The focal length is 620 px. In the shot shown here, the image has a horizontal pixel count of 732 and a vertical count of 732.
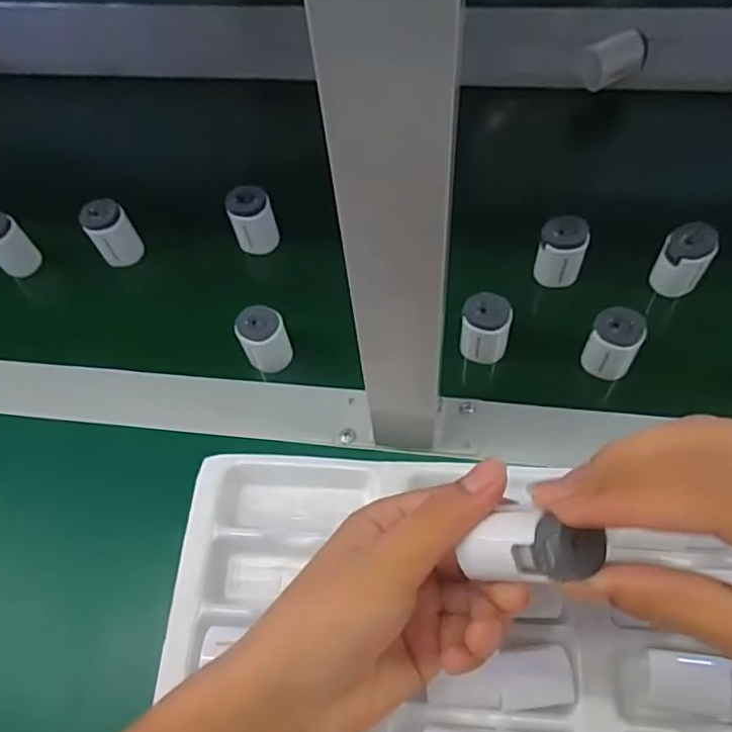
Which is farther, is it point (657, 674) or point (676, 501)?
point (657, 674)

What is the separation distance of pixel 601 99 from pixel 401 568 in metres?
0.486

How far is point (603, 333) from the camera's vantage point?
15.08 inches

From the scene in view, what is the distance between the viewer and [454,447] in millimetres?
376

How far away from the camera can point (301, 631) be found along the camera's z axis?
0.714ft

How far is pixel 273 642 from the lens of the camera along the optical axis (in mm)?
220

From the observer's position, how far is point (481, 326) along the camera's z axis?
397mm

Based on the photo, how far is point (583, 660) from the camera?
291mm

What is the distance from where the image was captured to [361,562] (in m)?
0.233

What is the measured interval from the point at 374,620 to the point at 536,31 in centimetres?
101.7

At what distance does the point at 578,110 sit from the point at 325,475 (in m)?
0.403

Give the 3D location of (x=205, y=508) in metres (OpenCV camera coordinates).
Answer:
(-0.093, 0.085, 0.352)

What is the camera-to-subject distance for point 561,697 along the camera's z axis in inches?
10.81

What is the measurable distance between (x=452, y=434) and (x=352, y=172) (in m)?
0.206

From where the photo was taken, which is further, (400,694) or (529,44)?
(529,44)

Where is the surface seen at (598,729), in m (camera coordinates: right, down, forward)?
(0.114, 0.178, 0.273)

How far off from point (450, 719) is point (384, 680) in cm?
6.4

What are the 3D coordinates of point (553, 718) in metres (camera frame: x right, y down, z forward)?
(0.094, 0.176, 0.279)

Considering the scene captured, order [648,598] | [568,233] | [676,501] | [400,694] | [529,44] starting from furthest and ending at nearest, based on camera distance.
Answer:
[529,44], [568,233], [400,694], [648,598], [676,501]

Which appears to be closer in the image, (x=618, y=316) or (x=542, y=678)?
(x=542, y=678)

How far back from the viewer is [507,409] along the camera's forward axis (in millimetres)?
387

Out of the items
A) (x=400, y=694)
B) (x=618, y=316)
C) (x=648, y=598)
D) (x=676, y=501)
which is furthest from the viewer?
(x=618, y=316)

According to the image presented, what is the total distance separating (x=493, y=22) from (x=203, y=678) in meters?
1.023
